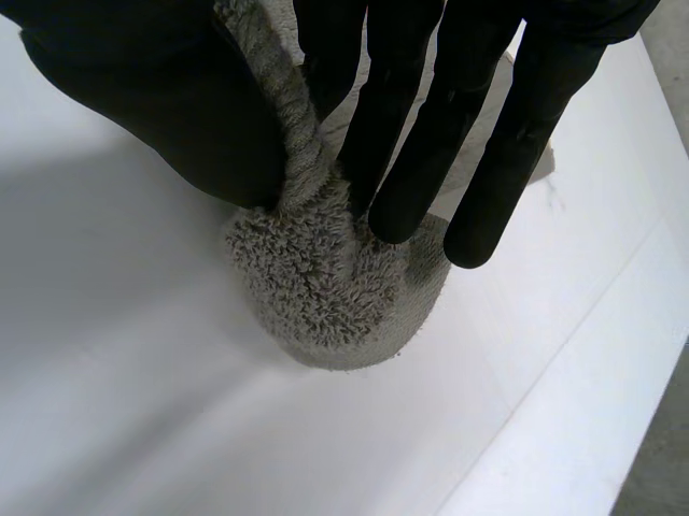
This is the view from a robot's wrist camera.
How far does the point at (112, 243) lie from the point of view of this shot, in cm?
Maybe 16.6 cm.

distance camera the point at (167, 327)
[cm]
17.1 cm from the camera.

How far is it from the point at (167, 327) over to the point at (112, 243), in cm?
It comes to 3.9 cm.

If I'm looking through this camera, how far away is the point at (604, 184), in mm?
Close to 412 mm.

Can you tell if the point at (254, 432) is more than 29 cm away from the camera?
No.

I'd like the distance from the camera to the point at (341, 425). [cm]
About 20.5 cm from the camera.

